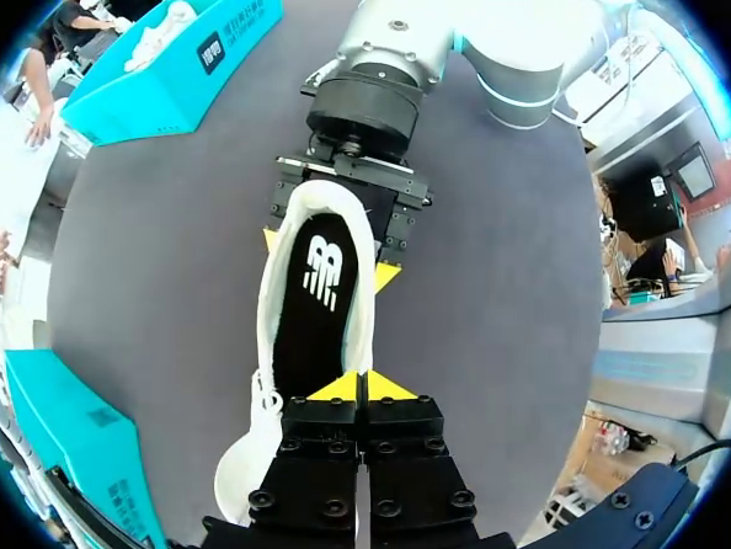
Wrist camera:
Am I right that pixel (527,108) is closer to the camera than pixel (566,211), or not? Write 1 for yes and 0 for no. 1
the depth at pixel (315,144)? 19.7 cm
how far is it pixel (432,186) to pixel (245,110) 26.9 cm
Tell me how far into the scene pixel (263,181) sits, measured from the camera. 26.2 cm
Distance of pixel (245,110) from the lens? 27.4 cm
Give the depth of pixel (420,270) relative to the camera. 26.2 cm
